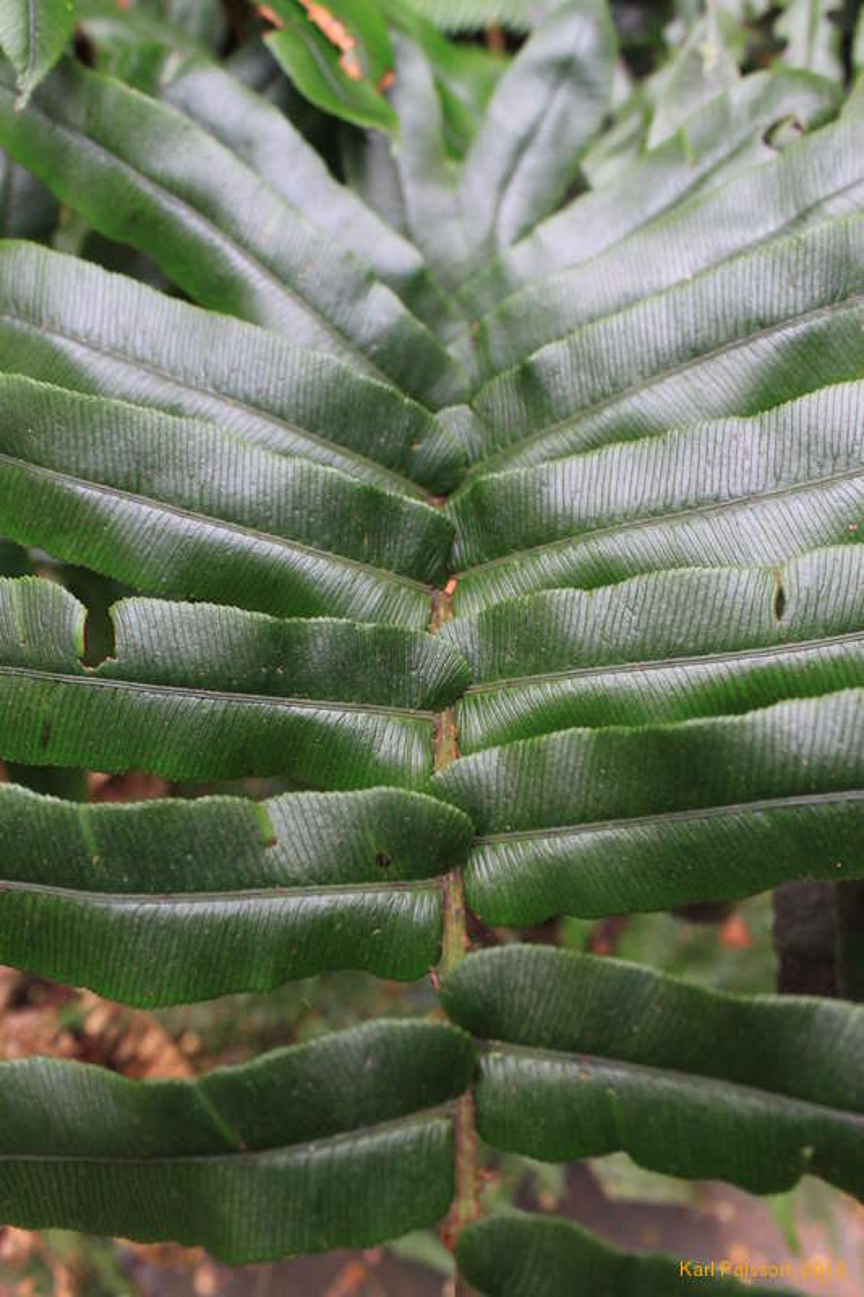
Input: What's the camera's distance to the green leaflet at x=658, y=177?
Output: 11.5 inches
